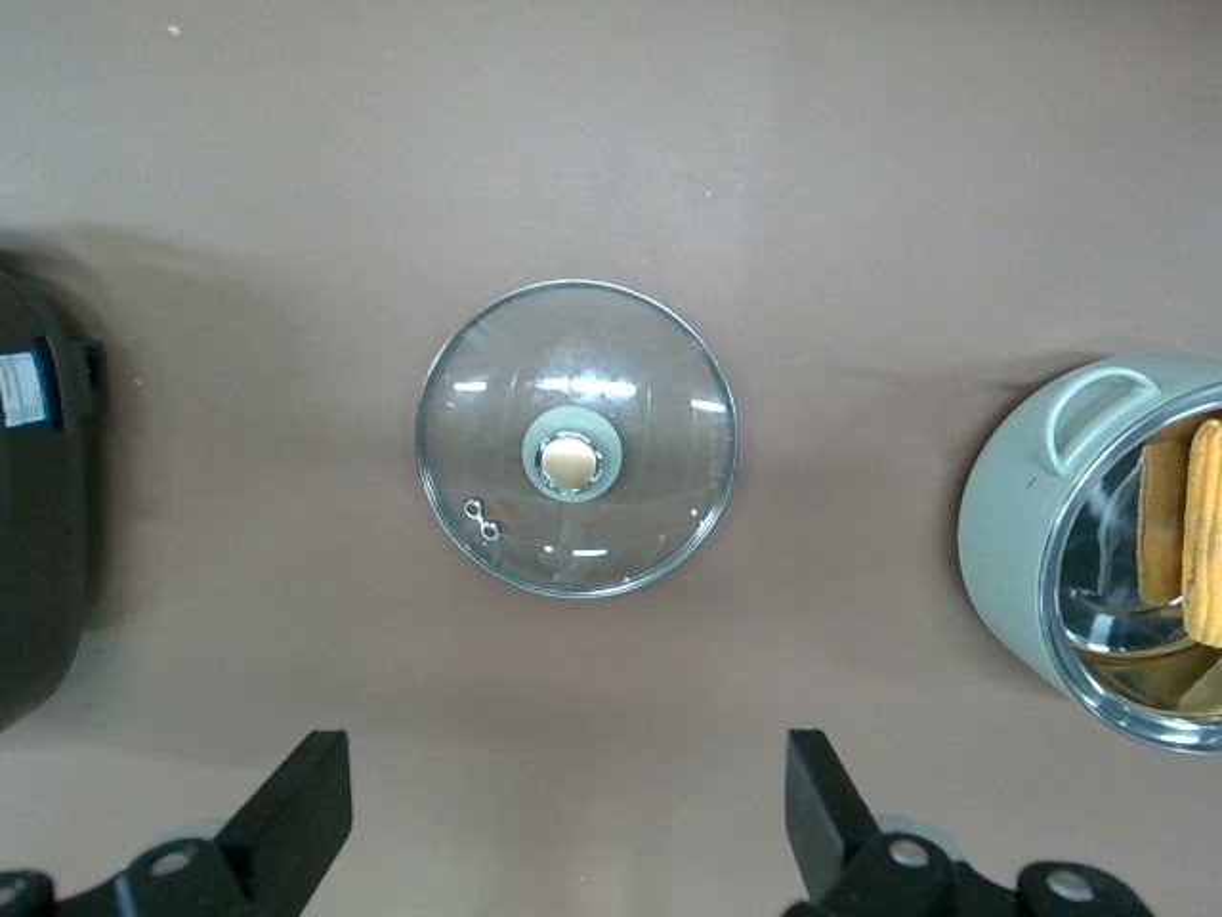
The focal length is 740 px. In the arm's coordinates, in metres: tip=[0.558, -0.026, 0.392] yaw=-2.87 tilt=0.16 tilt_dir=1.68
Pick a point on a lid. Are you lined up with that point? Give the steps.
Lid: pixel (631, 478)
Spot straight below the gripper: (615, 425)
Offset right in the picture ≈ 0.009 m
Offset up in the picture ≈ -0.044 m
Picture right, in the arm's axes = (cos(yaw), sin(yaw)) = (cos(-2.87), sin(-2.87)) = (-0.963, -0.268)
Picture up, in the arm's axes = (-sin(yaw), cos(yaw)) = (0.268, -0.963)
Move = offset right * picture right + offset up * picture up = 0.009 * (-0.963, -0.268) + (-0.044) * (0.268, -0.963) = (-0.020, 0.040) m
New position = tip + move = (0.558, -0.026) + (-0.020, 0.040) = (0.538, 0.014) m
Length of the move = sqrt((-0.020)^2 + 0.040^2) = 0.045 m
Lined up (within 0.02 m)? 0.045 >= 0.02, so no
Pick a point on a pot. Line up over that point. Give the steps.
Pot: pixel (1003, 526)
Spot straight below the gripper: (615, 425)
Offset right in the picture ≈ 0.253 m
Offset up in the picture ≈ -0.058 m
Picture right, in the arm's axes = (cos(yaw), sin(yaw)) = (cos(-2.87), sin(-2.87)) = (-0.963, -0.268)
Picture up, in the arm's axes = (-sin(yaw), cos(yaw)) = (0.268, -0.963)
Move = offset right * picture right + offset up * picture up = 0.253 * (-0.963, -0.268) + (-0.058) * (0.268, -0.963) = (-0.259, -0.012) m
New position = tip + move = (0.558, -0.026) + (-0.259, -0.012) = (0.299, -0.038) m
Length of the move = sqrt((-0.259)^2 + (-0.012)^2) = 0.259 m
Lined up before the move (within 0.02 m)? 0.259 >= 0.02, so no
